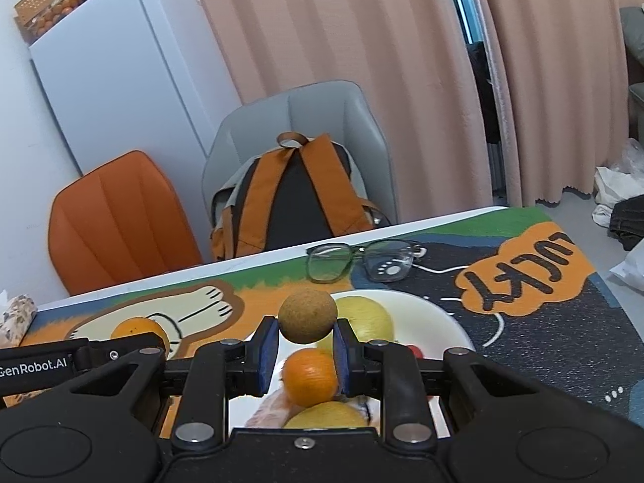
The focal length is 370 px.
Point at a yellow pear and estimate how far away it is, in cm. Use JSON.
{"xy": [368, 319], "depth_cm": 26.3}
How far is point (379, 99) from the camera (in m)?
1.393
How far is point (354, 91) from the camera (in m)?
0.750
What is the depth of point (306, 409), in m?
0.217
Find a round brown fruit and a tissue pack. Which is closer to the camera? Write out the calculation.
Round brown fruit: at (307, 315), depth ≈ 12.6 cm
Tissue pack: at (8, 319), depth ≈ 53.2 cm
Comparison: 12.6 < 53.2
Closer: round brown fruit
